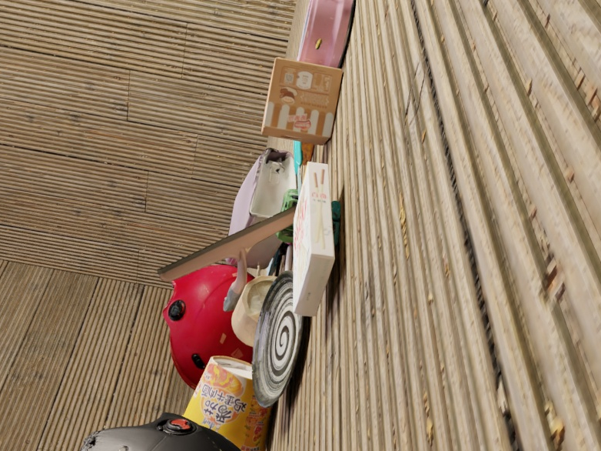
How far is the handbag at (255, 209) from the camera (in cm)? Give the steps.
Edge pixels: (284, 150), (250, 267)
Real size ≈ 21.4 cm
Size in pixels = sqrt((284 - 250)^2 + (267 - 150)^2) = 122 px
Focal length ≈ 710 px
Distance from the camera = focal length * real size / size in pixels = 710 * 21.4 / 122 = 124.5 cm
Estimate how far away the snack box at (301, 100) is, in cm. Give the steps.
Edge pixels: (307, 62), (294, 140)
Real size ≈ 10.9 cm
Size in pixels = sqrt((307 - 294)^2 + (140 - 62)^2) = 79 px
Distance from the camera = focal length * real size / size in pixels = 710 * 10.9 / 79 = 98.0 cm
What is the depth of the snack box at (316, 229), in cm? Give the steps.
Edge pixels: (313, 162), (312, 317)
Real size ≈ 16.4 cm
Size in pixels = sqrt((313 - 312)^2 + (317 - 162)^2) = 155 px
Distance from the camera = focal length * real size / size in pixels = 710 * 16.4 / 155 = 75.1 cm
